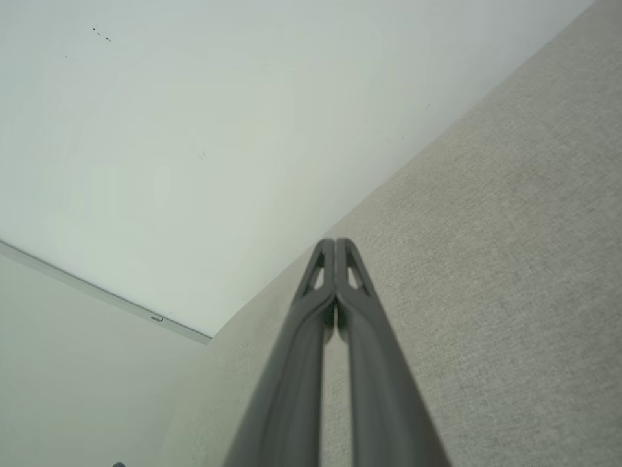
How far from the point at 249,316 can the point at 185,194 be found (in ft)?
1.14

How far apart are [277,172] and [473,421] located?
23.36 inches

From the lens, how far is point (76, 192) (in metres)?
0.83

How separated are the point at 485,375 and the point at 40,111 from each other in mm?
938

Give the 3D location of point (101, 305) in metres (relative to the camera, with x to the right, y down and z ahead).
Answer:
(-0.697, 0.238, 1.079)

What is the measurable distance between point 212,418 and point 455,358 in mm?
416

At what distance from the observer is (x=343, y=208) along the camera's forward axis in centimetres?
72.2

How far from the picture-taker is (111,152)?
28.83 inches

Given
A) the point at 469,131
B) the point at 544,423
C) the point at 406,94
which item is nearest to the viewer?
the point at 544,423

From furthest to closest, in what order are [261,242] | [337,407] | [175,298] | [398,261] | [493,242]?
[175,298] → [261,242] → [398,261] → [337,407] → [493,242]

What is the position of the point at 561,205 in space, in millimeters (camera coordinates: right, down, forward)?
(175, -20, 206)

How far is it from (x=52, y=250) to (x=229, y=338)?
729 mm

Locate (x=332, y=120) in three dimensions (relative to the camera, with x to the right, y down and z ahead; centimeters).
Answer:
(4.2, -22.0, 60.6)

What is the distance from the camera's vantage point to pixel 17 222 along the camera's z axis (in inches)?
36.76

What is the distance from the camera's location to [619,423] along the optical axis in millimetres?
130

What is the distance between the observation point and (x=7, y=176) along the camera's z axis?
83.1 cm

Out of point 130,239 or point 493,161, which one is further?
point 130,239

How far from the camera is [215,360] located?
64.0cm

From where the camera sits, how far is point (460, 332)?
0.22 m

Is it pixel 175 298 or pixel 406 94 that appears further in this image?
pixel 175 298

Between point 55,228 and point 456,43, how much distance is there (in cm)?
109.9

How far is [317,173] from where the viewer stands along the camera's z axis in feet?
2.23

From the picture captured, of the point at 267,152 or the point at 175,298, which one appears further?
the point at 175,298
